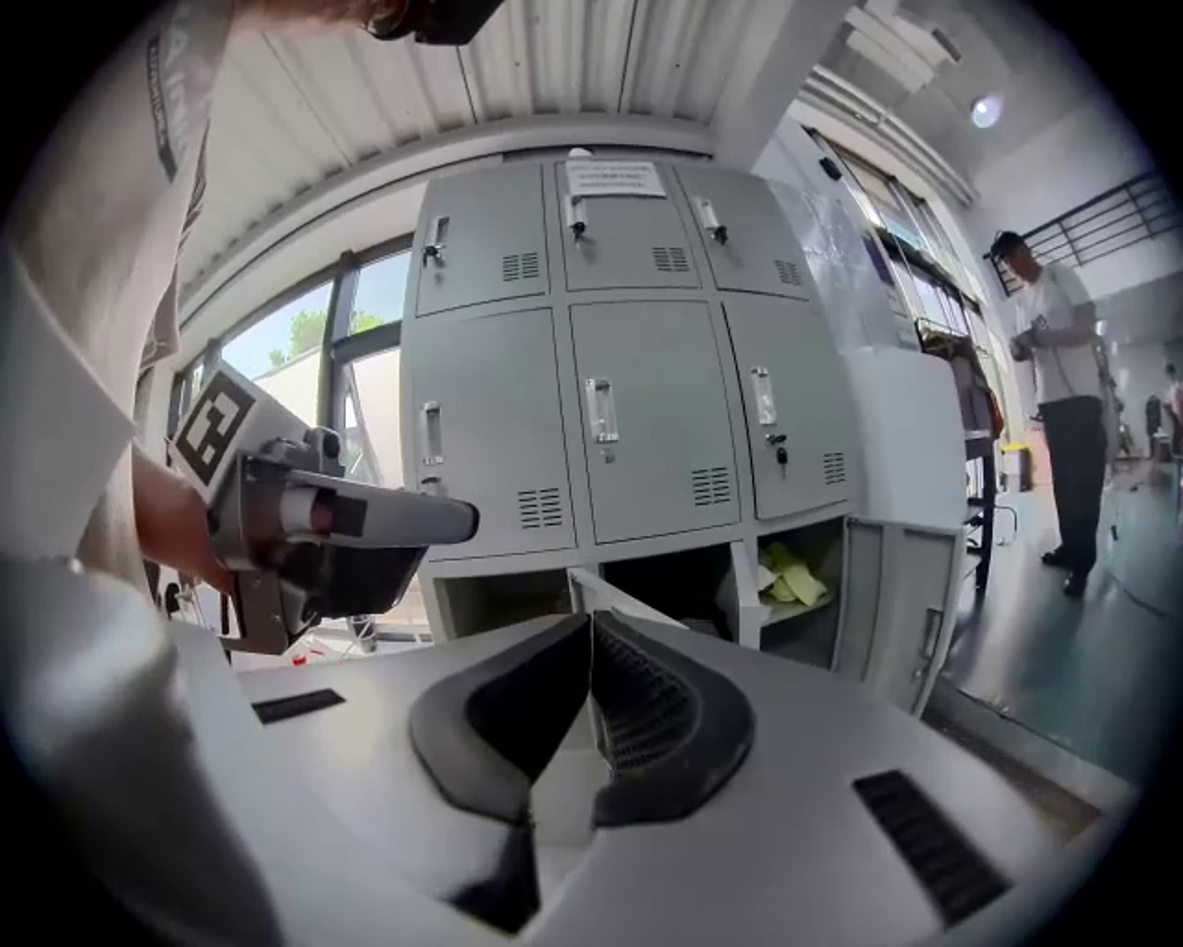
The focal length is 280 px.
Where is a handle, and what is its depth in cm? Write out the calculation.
Location: (601, 409)
Endpoints: (596, 377), (606, 443)
Apparent size = √((606 - 596)² + (443 - 377)²) = 67 px
Actual size ≈ 11.3 cm
Distance from the camera = focal length × actual size / apparent size = 280 × 11.3 / 67 = 47.2 cm
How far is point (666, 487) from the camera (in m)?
0.456
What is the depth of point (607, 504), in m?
0.450
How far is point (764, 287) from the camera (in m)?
0.475
